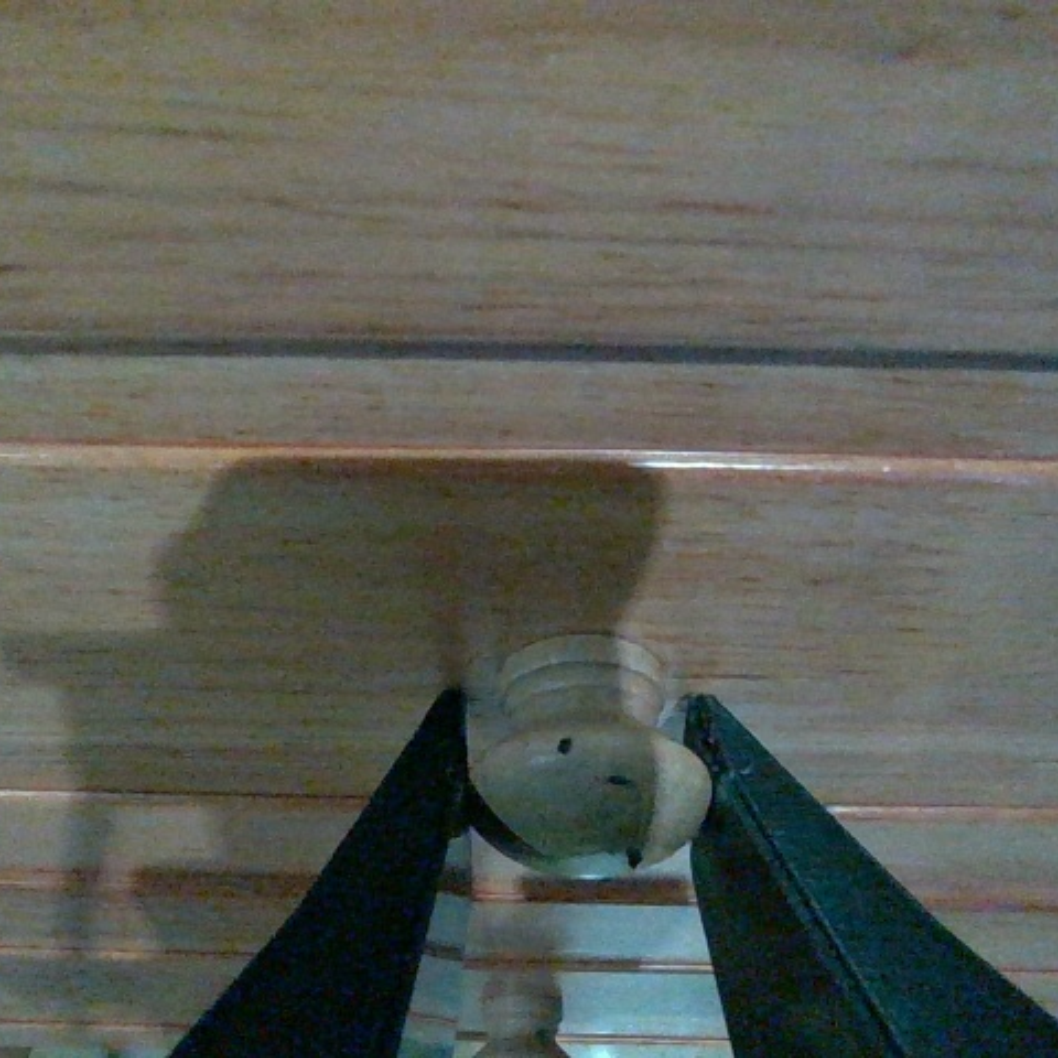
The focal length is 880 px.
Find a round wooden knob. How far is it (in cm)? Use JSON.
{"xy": [585, 774], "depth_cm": 8.0}
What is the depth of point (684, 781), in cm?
8.3
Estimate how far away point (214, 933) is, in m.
0.166
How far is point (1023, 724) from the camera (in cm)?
9.9
